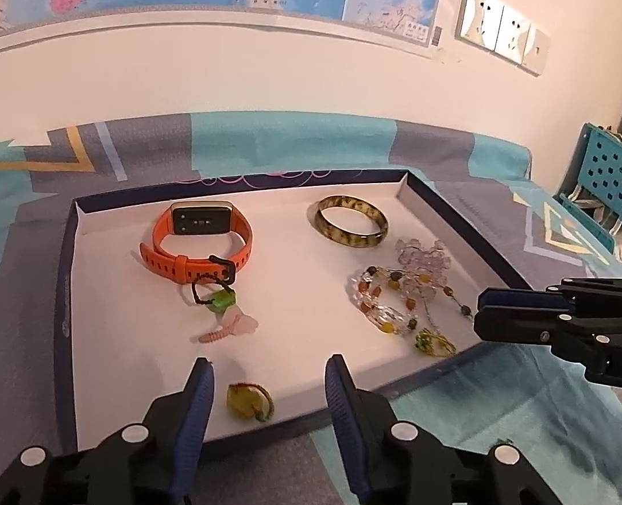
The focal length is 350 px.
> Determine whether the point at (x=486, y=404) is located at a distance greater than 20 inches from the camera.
No.
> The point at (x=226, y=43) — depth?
Roughly 11.7 inches.
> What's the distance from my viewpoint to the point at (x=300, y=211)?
Roughly 11.4 inches.
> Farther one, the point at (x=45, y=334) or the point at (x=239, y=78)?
The point at (x=239, y=78).
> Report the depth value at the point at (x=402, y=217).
Roughly 12.7 inches.
